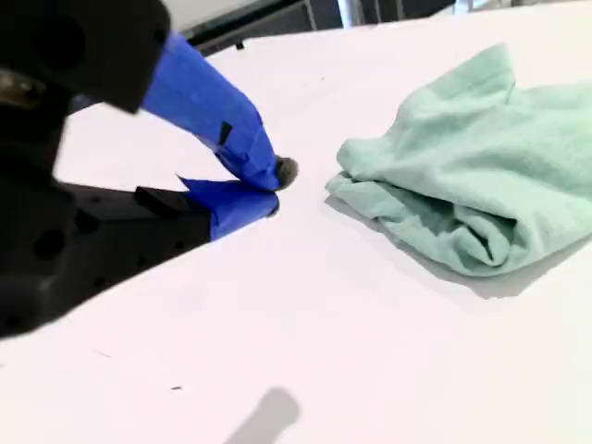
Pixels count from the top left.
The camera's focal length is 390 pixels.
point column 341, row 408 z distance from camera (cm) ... 14.4
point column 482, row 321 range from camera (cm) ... 15.1
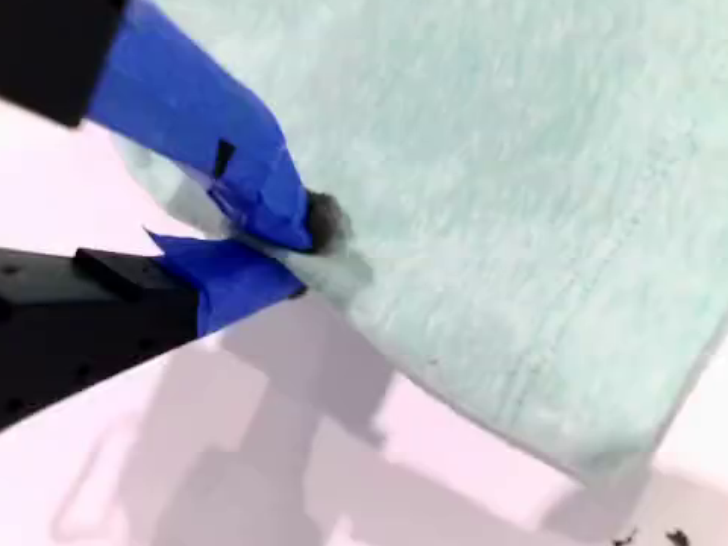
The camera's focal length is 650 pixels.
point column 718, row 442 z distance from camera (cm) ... 9.1
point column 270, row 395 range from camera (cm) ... 13.4
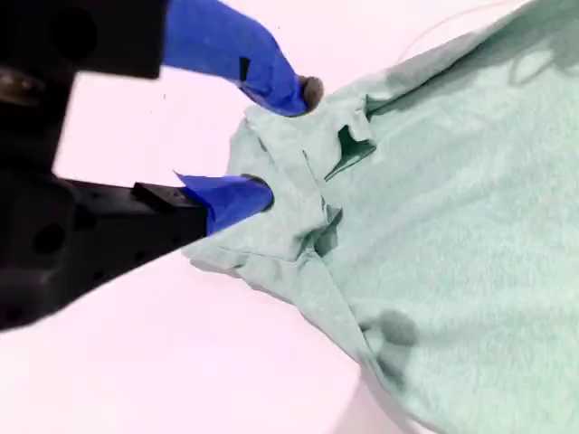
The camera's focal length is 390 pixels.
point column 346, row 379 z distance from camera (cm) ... 18.3
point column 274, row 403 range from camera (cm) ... 20.3
